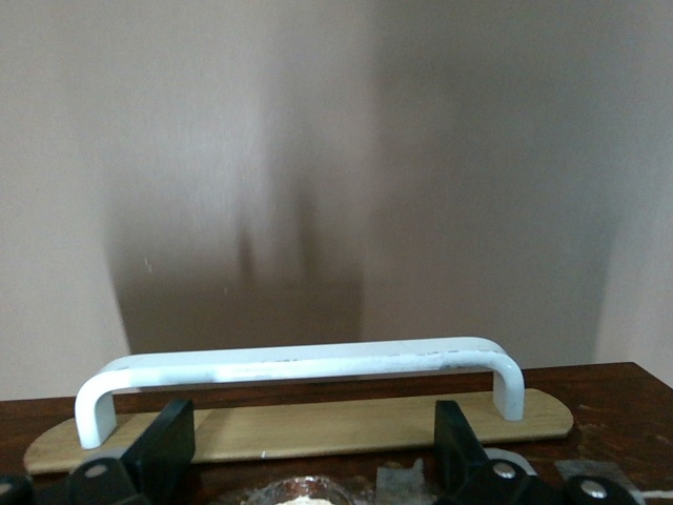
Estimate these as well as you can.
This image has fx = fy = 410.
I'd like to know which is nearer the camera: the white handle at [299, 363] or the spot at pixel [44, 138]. the white handle at [299, 363]
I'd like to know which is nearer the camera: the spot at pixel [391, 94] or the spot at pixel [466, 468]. the spot at pixel [466, 468]
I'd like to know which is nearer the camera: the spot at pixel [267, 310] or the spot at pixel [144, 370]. the spot at pixel [144, 370]
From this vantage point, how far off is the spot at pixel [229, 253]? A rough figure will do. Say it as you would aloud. twenty-eight centimetres
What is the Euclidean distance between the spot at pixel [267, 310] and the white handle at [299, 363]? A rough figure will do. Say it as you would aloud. fifteen centimetres
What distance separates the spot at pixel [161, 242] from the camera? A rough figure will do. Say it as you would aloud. twenty-eight centimetres
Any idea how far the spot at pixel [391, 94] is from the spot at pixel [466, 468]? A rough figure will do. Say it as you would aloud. twenty-two centimetres
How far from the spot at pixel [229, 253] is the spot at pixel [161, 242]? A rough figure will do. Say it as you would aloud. five centimetres
